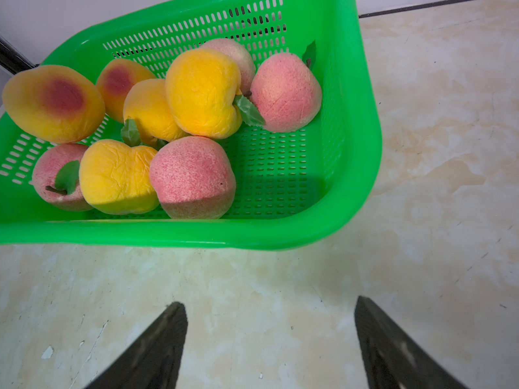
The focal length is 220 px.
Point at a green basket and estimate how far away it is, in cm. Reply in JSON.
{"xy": [306, 174], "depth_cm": 23.5}
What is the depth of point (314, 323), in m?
0.18
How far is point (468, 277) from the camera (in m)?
0.17
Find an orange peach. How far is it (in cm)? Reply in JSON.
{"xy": [52, 100], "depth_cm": 21.3}
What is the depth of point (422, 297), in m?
0.17
